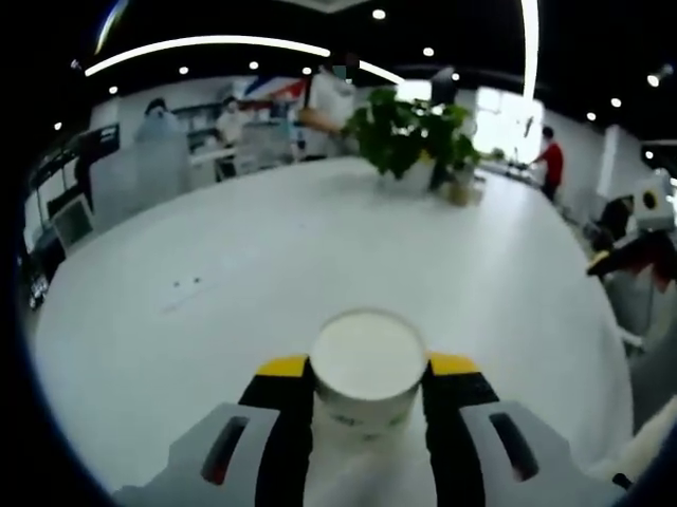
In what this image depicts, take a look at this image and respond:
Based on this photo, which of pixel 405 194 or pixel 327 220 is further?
pixel 405 194

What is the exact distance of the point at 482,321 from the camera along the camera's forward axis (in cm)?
22.0

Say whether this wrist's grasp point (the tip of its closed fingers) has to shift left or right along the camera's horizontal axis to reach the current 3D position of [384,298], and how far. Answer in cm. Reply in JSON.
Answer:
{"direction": "right", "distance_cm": 2.9}

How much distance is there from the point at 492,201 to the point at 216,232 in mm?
826

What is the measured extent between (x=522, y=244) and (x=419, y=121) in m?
0.36

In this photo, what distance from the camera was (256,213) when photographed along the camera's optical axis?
442 millimetres

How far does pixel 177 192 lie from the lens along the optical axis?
2.005 feet

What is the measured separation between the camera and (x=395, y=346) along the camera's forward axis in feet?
0.31

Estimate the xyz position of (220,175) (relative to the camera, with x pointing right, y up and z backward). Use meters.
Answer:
(-1.566, 0.936, -2.025)

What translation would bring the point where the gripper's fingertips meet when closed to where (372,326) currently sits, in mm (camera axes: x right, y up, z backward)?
(8, 19, 21)

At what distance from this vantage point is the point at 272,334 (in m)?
0.19

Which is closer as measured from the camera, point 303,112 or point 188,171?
point 188,171

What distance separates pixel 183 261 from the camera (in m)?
0.28

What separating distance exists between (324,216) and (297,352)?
1.017ft

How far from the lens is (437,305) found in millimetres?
242

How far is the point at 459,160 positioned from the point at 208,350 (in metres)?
0.65

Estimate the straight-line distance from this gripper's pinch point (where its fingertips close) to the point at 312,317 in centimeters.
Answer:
10.5

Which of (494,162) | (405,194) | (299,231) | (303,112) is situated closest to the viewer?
(299,231)

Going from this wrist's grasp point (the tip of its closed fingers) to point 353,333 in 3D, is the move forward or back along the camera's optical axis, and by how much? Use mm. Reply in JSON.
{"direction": "back", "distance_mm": 24}

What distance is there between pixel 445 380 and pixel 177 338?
0.24 metres

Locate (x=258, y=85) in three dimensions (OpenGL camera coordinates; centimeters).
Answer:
(-224.7, 383.0, -342.6)

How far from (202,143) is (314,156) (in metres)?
3.76

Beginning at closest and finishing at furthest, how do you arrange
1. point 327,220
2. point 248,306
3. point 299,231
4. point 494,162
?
point 248,306 < point 299,231 < point 327,220 < point 494,162

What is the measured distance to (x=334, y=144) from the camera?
119.2 centimetres

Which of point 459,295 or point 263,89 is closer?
point 459,295

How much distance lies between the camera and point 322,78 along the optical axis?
0.98 meters

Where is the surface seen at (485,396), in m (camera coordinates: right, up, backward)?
(0.044, -0.049, -0.061)
